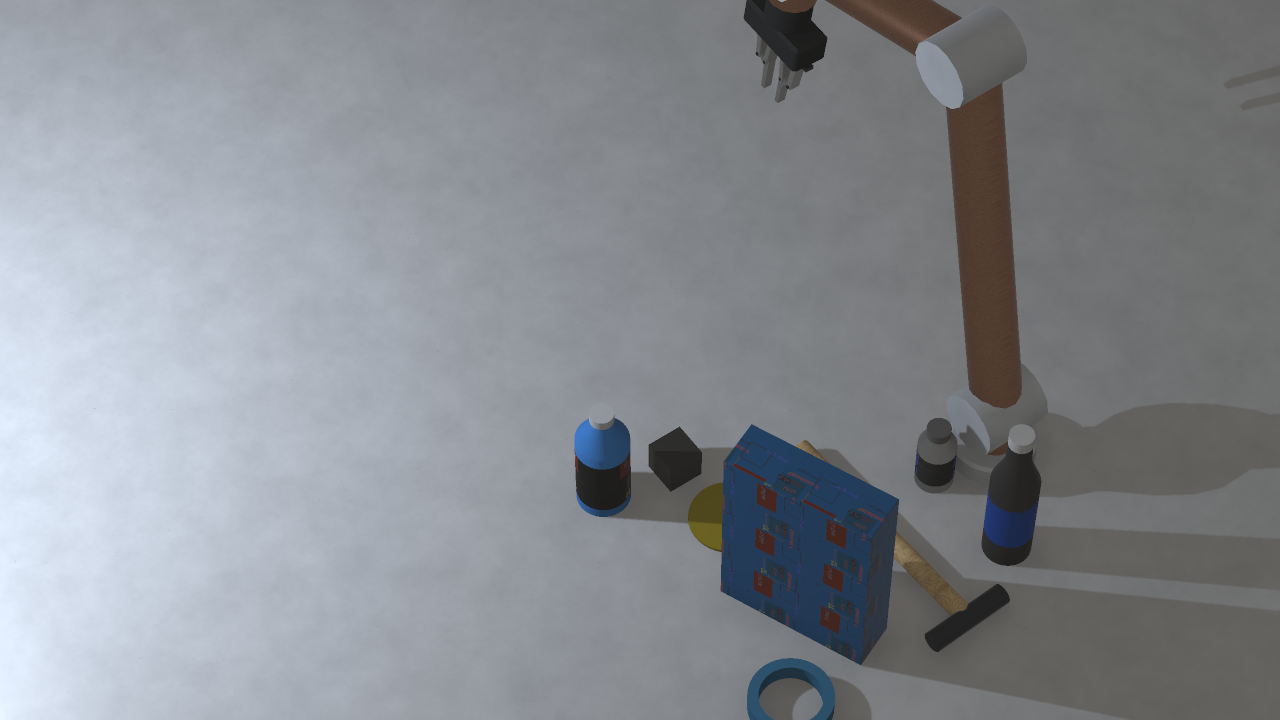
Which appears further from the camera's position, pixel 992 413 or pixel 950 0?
pixel 950 0

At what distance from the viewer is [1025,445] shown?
3991 millimetres

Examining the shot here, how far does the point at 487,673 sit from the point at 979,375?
0.677m

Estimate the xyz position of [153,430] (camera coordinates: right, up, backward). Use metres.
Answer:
(-0.599, -0.087, -4.293)

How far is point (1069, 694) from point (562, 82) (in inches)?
43.95

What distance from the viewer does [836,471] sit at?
154.26 inches

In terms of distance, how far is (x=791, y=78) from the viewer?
421.4cm

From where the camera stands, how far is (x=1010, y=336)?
4077mm

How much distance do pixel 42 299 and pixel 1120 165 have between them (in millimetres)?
1396

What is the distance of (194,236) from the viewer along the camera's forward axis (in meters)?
4.471

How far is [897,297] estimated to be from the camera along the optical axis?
440.7 cm

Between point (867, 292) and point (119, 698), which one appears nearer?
point (119, 698)

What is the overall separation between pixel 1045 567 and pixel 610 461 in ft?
1.762

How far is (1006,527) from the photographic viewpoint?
4104 millimetres

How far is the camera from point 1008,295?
4.032 m

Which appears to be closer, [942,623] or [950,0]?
[942,623]

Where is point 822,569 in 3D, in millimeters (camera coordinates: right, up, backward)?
(208, -239, -3978)
